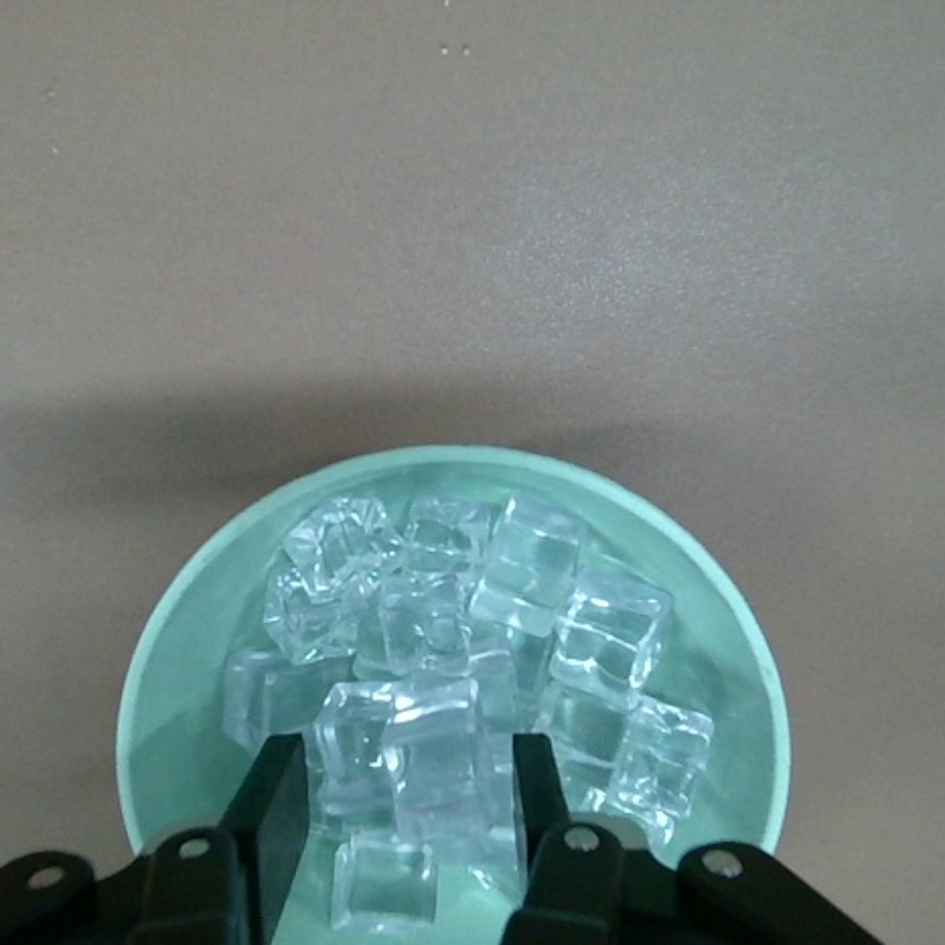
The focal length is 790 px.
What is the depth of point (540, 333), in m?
0.194
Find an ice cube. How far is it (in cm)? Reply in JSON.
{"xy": [384, 877], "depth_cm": 19.0}
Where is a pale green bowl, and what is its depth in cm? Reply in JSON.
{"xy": [181, 771], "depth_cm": 17.4}
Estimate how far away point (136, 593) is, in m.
0.207
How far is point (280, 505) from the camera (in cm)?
14.9
